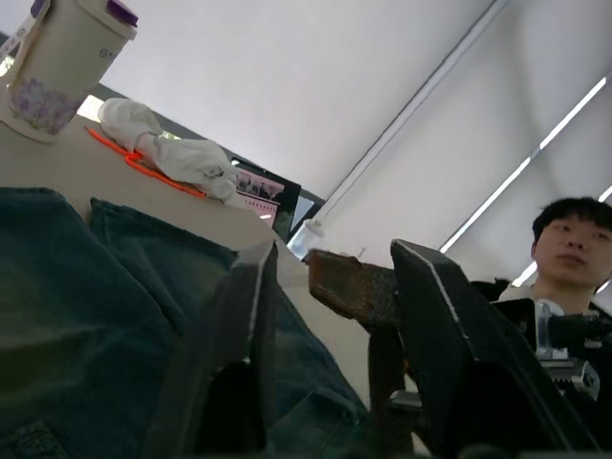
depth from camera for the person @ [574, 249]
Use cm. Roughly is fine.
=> 89 cm
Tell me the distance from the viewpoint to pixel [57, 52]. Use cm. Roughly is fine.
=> 41 cm
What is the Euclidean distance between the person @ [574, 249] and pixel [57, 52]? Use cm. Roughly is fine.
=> 107 cm
